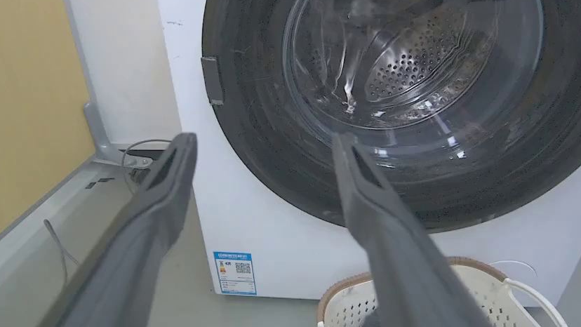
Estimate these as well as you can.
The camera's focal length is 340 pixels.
front-most of the washing machine, the blue-and-white sticker	the washing machine
the blue-and-white sticker width across	67 millimeters
